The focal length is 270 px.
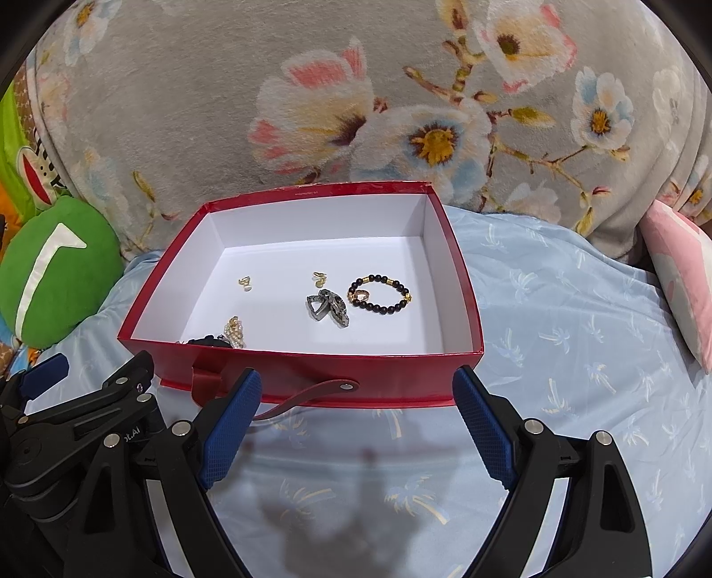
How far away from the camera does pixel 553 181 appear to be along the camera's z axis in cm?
35.1

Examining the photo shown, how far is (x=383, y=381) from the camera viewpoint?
198 mm

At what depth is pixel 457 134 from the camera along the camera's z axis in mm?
316

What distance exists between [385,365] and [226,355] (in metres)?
0.11

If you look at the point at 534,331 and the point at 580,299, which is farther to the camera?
the point at 580,299

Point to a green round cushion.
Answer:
(58,271)

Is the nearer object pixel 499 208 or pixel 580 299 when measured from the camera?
pixel 580 299

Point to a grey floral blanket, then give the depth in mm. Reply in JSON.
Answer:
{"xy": [401, 111], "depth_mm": 299}

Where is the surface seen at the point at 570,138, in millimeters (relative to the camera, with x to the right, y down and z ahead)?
(335, -253, 282)

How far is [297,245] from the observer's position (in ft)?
1.29

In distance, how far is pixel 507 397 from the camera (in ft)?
0.75

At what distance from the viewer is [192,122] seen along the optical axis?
10.99 inches

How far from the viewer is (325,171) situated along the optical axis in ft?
1.22

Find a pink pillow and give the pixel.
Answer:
(681, 276)

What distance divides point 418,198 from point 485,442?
1.050 ft

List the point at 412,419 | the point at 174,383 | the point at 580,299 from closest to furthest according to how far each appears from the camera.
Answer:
the point at 412,419 < the point at 174,383 < the point at 580,299

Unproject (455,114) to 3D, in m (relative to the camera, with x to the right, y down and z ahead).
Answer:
(0.130, -0.246, 0.293)

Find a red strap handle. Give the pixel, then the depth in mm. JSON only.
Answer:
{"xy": [307, 394], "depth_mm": 198}

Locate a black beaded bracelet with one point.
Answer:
(384, 294)

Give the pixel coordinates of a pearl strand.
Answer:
(234, 332)

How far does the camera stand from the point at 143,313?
0.23 meters

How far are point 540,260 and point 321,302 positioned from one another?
1.051 feet

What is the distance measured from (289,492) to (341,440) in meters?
0.06
